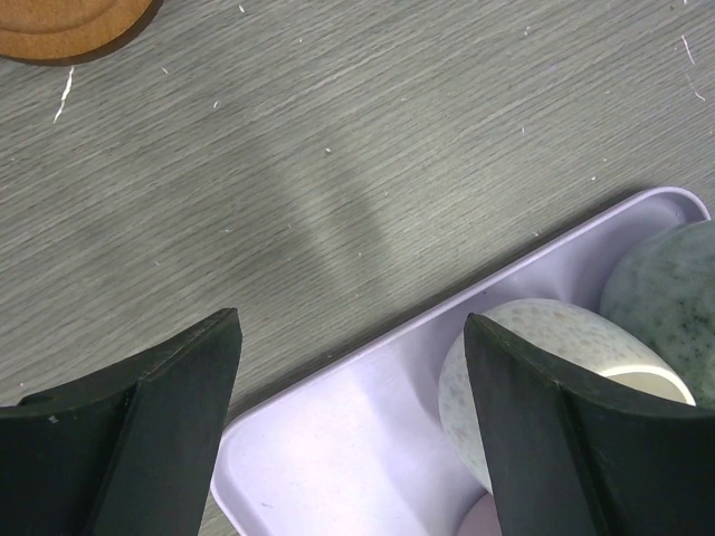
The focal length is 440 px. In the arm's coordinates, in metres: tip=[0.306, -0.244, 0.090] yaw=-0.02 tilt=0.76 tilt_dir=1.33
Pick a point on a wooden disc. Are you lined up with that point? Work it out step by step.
Wooden disc: pixel (40, 30)
Where the gripper would land if it went straight down: (322, 282)
Gap right in the image ≈ -0.112 m
Gap up in the image ≈ 0.106 m
Image right, in the arm's axes = (cos(yaw), sin(yaw)) = (cos(-0.02), sin(-0.02)) = (1.000, -0.020)
Image up, in the arm's axes = (-sin(yaw), cos(yaw)) = (0.020, 1.000)
Move = gap right · image right + gap up · image up = -0.112 · (1.000, -0.020) + 0.106 · (0.020, 1.000) = (-0.110, 0.108) m
Target = tip + move = (0.306, -0.244) + (-0.110, 0.108) = (0.196, -0.136) m
Length of the move = √((-0.110)² + 0.108²) = 0.154 m
Lined up (within 0.02 m)? 0.154 ≥ 0.02, so no
